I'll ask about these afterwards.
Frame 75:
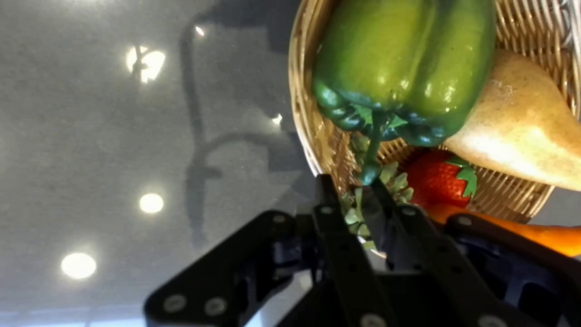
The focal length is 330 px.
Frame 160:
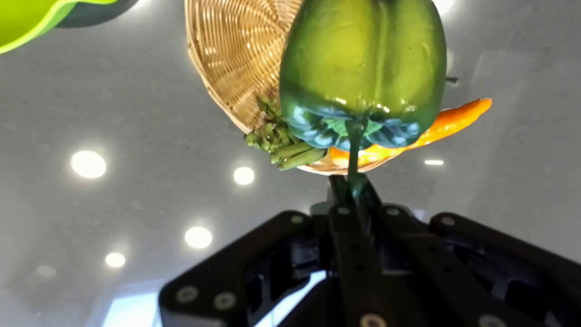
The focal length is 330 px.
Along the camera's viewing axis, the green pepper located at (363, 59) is 5.5 in out.
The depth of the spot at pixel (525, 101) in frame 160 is 14.6 in.
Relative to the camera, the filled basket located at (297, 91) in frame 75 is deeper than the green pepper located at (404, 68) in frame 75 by 0.8 in.
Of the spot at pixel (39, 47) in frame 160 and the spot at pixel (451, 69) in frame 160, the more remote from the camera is the spot at pixel (451, 69) in frame 160.
